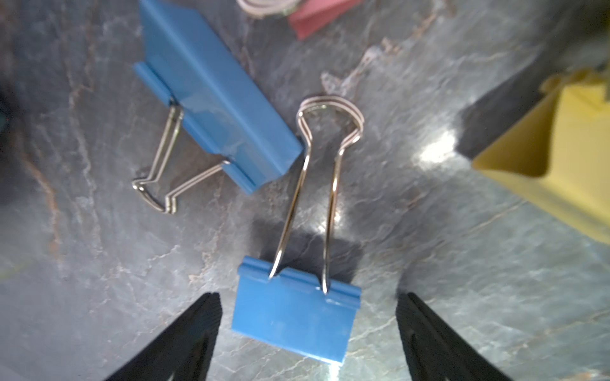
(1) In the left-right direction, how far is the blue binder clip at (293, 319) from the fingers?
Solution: 0.6 cm left
